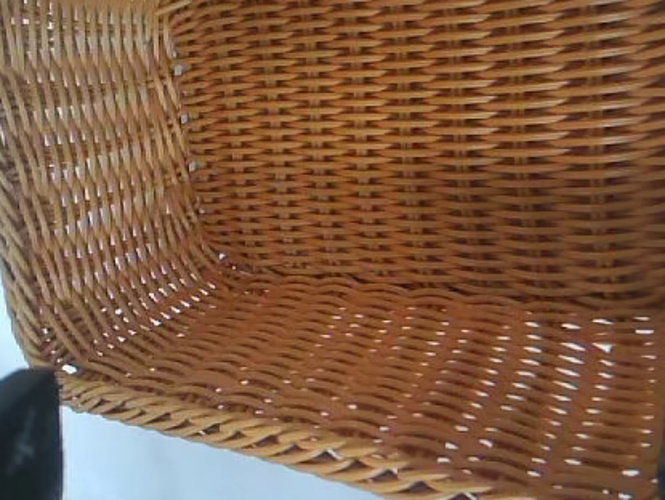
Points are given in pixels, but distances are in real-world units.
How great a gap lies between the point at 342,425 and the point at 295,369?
1.61 inches

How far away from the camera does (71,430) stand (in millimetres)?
471

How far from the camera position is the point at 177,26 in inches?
13.80

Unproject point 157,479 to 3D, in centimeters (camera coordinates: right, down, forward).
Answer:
(-9.0, 11.8, 43.5)

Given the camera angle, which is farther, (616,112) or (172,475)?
(172,475)

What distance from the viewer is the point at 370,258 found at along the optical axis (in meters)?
0.317

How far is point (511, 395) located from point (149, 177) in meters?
0.189

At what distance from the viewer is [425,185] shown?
294 mm

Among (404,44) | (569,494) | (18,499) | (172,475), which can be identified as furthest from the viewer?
(172,475)

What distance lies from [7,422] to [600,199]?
0.200m

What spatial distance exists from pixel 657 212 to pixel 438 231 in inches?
3.07

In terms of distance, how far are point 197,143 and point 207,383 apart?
4.55 inches

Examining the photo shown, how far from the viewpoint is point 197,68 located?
1.146ft

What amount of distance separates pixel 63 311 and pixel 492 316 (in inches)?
6.70

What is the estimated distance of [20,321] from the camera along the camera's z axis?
0.332m

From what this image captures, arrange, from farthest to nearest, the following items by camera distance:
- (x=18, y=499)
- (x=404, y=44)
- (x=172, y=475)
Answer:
(x=172, y=475) → (x=404, y=44) → (x=18, y=499)

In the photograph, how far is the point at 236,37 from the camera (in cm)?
33.4

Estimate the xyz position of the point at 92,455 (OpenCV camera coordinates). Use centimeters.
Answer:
(-13.2, 11.3, 46.5)

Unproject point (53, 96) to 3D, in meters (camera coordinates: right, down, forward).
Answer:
(-0.110, -0.061, 0.329)

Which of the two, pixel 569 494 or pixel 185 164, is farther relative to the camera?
pixel 185 164

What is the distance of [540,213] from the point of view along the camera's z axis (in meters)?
0.268

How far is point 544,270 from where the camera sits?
0.273 m

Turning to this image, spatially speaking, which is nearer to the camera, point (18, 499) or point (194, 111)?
point (18, 499)
